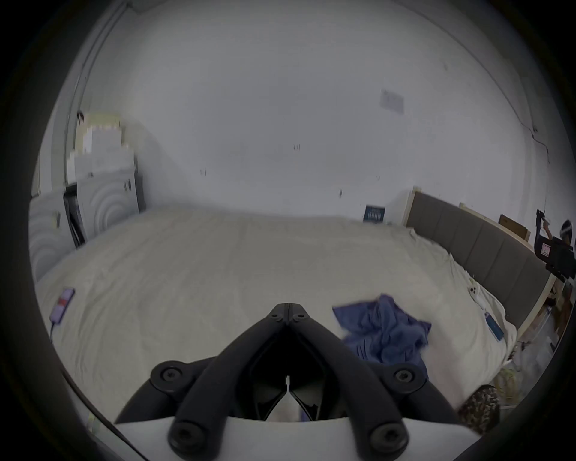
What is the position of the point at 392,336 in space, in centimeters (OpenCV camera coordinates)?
(21.2, 21.5, 26.0)

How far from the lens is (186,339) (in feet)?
0.917

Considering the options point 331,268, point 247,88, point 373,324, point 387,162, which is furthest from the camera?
point 387,162

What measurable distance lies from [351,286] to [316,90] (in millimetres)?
1161

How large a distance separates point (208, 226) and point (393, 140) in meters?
1.360

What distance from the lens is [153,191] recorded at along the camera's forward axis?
1.096 meters

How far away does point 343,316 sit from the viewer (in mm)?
394

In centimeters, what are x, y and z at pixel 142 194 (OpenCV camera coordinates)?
(-125.4, -31.8, 109.1)

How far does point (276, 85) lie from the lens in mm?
846

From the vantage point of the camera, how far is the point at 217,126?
3.100 feet

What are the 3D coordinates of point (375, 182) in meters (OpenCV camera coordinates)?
(0.636, -0.355, 1.113)

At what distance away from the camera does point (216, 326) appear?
0.330 m

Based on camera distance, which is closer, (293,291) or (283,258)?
(293,291)

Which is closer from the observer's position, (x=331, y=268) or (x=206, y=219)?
(x=331, y=268)

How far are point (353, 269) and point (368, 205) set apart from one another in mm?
765

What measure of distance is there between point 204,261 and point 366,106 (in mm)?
1329

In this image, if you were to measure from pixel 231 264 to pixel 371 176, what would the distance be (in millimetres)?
1090

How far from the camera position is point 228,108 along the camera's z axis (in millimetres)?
898

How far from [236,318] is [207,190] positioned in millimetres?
1019

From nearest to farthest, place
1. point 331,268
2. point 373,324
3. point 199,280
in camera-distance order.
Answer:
1. point 373,324
2. point 199,280
3. point 331,268

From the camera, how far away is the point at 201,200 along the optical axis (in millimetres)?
1143

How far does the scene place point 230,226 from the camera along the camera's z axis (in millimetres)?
850

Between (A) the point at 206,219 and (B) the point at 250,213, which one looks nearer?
(A) the point at 206,219
